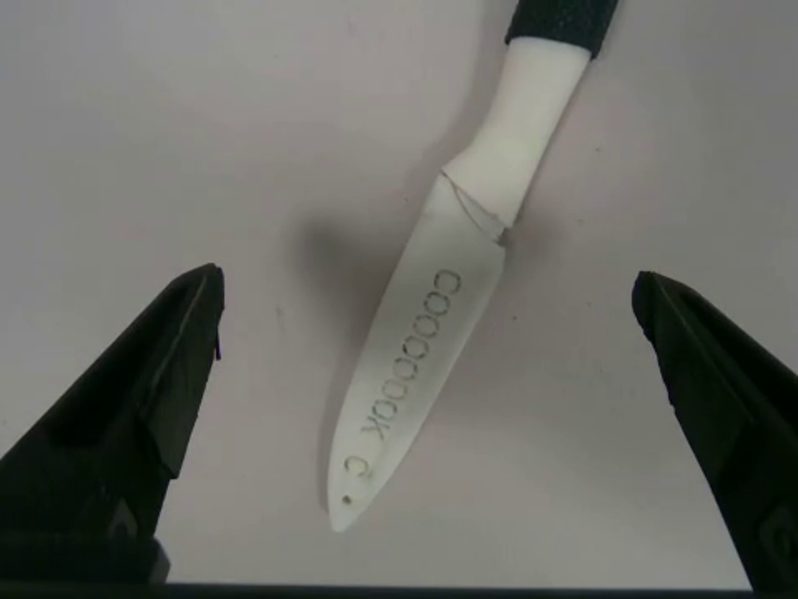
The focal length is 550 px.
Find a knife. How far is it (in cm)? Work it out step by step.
Location: (448, 273)
Endpoints: (411, 236), (499, 276)
Size in the image = sqrt((499 - 411)^2 + (276 - 236)^2) = 97 px
Actual size: about 2.8 cm
Depth = focal length * actual size / size in the image = 550 * 2.8 / 97 = 15.9 cm
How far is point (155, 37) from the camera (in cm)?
16.0
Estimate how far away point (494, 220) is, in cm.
15.4
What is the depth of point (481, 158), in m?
0.153
